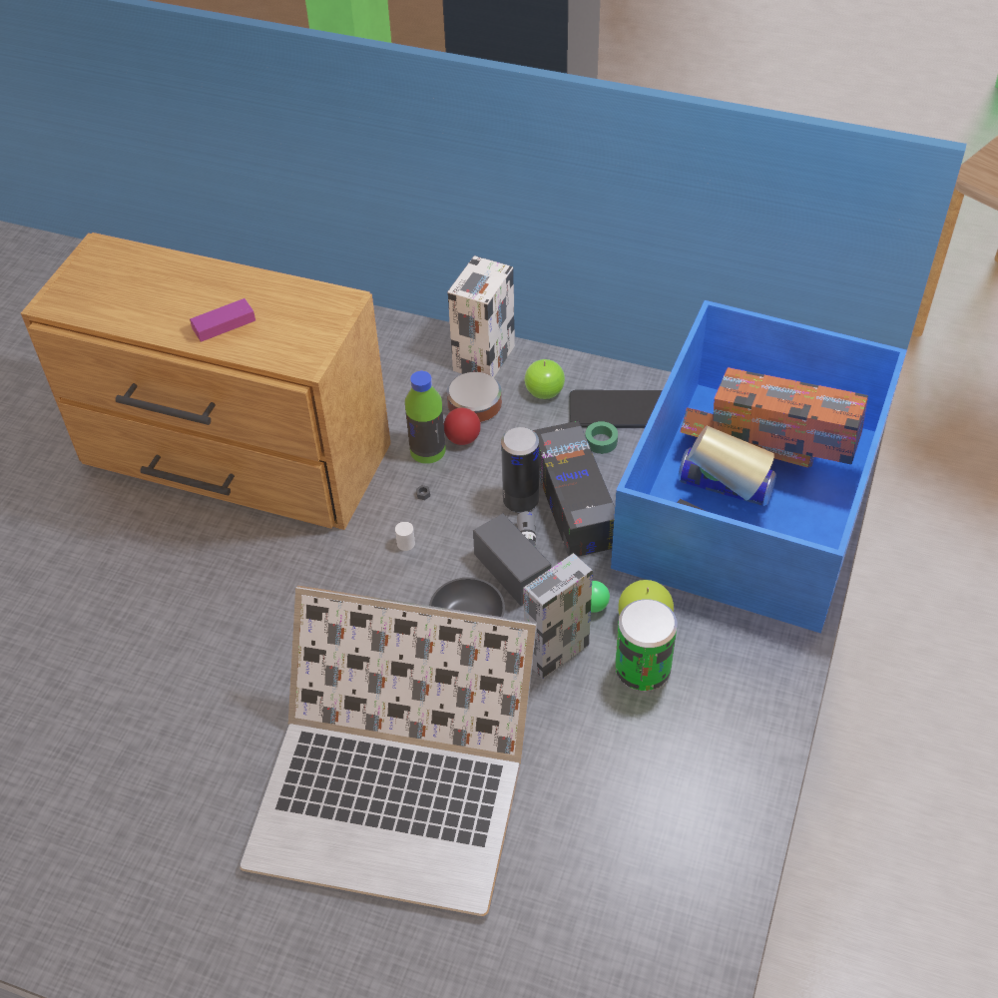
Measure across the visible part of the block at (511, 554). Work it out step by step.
True span ≈ 6.9 cm
Opposite edges: (491, 573), (527, 540)
Span in pixels = sqrt((527 - 491)^2 + (573 - 540)^2) = 49 px
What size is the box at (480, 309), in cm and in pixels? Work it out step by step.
True span ≈ 17.9 cm
Opposite edges: (480, 257), (482, 372)
Span in pixels = sqrt((482 - 480)^2 + (372 - 257)^2) = 115 px
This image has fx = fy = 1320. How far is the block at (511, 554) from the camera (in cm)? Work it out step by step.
Distance from the camera = focal length * true span / span in pixels = 1320 * 6.9 / 49 = 185.9 cm
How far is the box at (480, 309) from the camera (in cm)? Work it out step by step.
Distance from the camera = focal length * true span / span in pixels = 1320 * 17.9 / 115 = 205.5 cm
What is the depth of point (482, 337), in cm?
203.5
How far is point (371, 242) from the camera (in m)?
2.493
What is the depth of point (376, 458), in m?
1.977
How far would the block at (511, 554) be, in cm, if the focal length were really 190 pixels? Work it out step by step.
Distance from the camera = focal length * true span / span in pixels = 190 * 6.9 / 49 = 26.8 cm
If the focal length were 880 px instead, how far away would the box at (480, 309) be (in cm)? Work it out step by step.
Distance from the camera = focal length * true span / span in pixels = 880 * 17.9 / 115 = 137.0 cm
